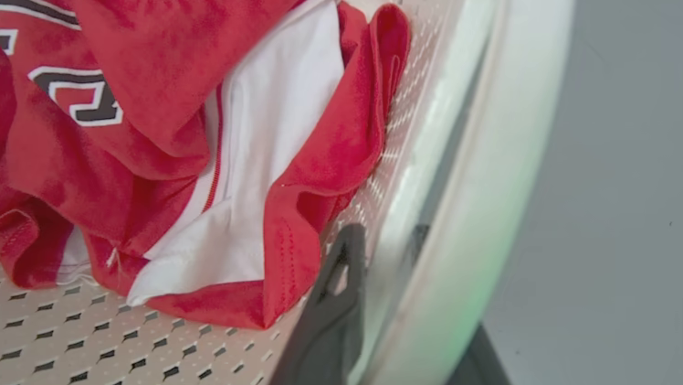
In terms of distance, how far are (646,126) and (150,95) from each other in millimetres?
314

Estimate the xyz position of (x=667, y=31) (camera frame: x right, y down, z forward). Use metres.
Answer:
(0.233, -0.116, 0.304)

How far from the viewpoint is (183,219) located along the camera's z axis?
21.8cm

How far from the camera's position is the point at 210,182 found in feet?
0.712

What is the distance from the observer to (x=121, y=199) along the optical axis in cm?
20.9

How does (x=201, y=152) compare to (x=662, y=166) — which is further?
(x=662, y=166)

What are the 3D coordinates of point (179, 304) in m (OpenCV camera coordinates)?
(-0.073, 0.051, 0.207)

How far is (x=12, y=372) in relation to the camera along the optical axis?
6.15 inches

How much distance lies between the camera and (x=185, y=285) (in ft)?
0.678

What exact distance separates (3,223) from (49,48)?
8.4cm

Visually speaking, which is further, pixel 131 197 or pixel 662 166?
pixel 662 166

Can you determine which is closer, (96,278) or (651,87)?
(96,278)

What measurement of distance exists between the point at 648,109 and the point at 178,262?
31.9 centimetres

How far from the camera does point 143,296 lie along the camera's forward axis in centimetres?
20.5

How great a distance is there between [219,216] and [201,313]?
1.75 inches

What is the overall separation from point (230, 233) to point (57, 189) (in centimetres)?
7.2

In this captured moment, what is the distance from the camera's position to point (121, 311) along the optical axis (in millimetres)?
211

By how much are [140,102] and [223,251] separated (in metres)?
0.073

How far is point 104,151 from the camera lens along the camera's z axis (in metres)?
0.205

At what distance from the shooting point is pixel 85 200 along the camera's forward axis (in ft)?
0.654

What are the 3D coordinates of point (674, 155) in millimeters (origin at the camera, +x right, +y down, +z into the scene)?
(238, -27, 301)
